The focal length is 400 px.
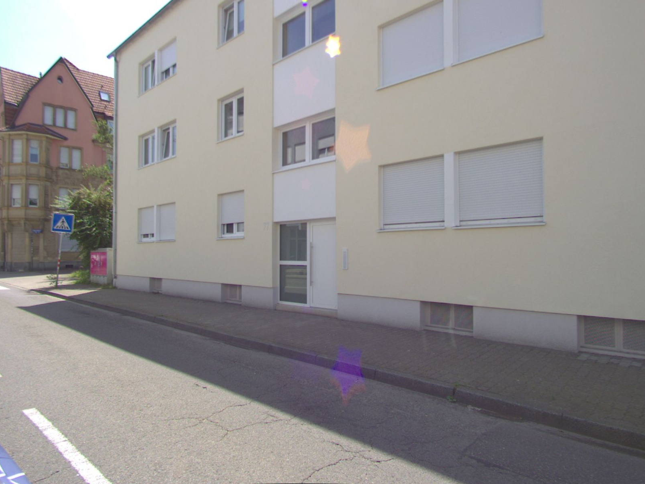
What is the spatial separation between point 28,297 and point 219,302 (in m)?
8.48

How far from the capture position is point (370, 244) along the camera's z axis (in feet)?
26.7

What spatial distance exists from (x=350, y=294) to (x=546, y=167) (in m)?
4.17

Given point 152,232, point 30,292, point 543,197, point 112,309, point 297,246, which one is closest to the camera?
point 543,197

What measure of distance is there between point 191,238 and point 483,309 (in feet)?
29.6

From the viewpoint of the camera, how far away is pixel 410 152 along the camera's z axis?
7596 mm

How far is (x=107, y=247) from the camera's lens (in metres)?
18.0

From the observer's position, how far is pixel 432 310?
7547 millimetres

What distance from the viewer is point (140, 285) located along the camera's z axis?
14.9 m

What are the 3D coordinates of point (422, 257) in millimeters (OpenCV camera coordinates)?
(1806, 274, 7403)

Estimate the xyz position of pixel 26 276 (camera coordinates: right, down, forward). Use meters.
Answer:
(-21.37, 2.38, 28.01)

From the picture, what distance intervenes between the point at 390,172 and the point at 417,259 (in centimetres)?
179

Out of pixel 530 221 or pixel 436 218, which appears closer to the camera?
pixel 530 221

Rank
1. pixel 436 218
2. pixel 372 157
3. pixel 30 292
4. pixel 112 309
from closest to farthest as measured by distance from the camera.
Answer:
1. pixel 436 218
2. pixel 372 157
3. pixel 112 309
4. pixel 30 292

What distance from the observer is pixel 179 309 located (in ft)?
35.7

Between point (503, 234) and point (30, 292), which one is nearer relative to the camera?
point (503, 234)

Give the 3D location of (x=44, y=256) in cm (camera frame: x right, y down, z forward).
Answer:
(-2237, 116, 3126)

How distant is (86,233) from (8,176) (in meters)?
19.6

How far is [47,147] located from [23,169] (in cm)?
246

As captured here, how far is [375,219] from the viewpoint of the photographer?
806 cm

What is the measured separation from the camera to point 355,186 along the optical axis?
8418 millimetres

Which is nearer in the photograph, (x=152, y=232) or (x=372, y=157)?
(x=372, y=157)

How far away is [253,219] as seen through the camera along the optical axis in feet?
34.6
